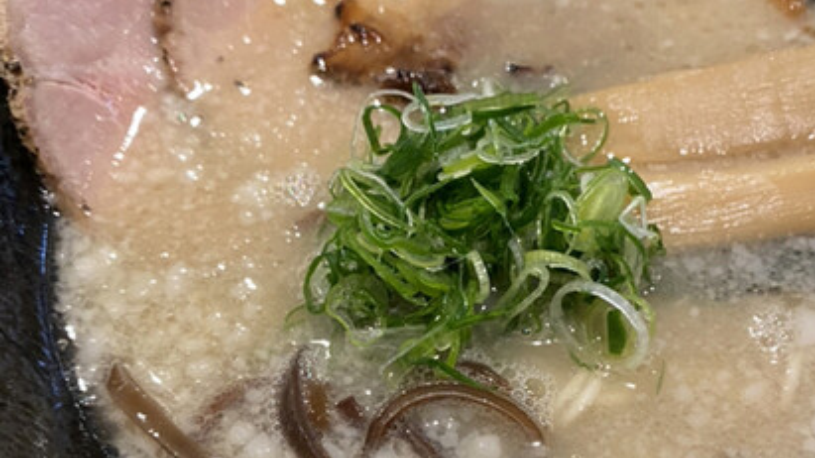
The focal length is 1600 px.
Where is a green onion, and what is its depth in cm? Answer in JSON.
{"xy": [486, 232], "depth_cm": 31.5}
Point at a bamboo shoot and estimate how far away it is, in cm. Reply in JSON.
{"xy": [748, 106], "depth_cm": 34.4}
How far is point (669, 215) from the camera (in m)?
0.33
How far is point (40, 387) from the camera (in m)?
0.31
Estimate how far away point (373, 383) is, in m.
0.32
